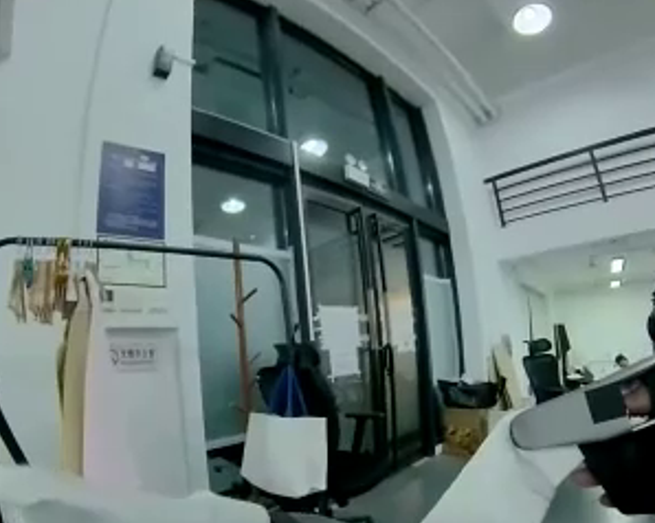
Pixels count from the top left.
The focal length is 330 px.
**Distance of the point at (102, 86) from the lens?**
138.9 centimetres.

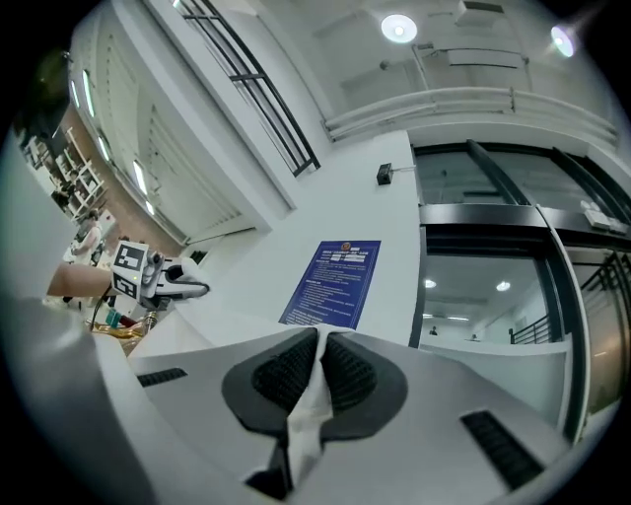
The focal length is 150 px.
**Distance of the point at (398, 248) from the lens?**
51.3 centimetres.

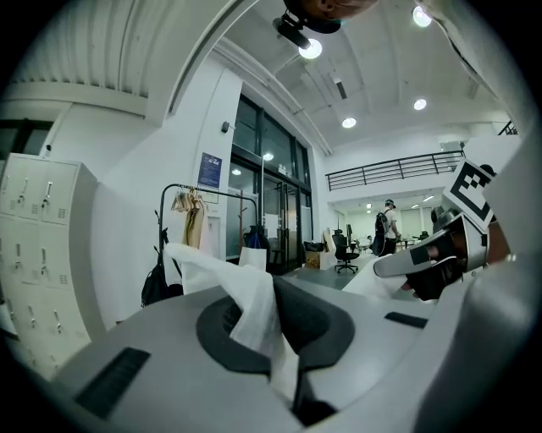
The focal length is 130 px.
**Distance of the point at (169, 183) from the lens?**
121.9 centimetres.

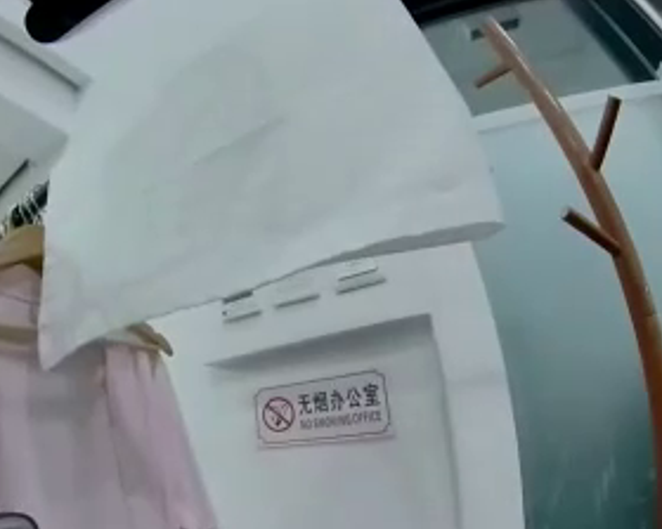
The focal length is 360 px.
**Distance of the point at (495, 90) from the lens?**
116.5 centimetres.

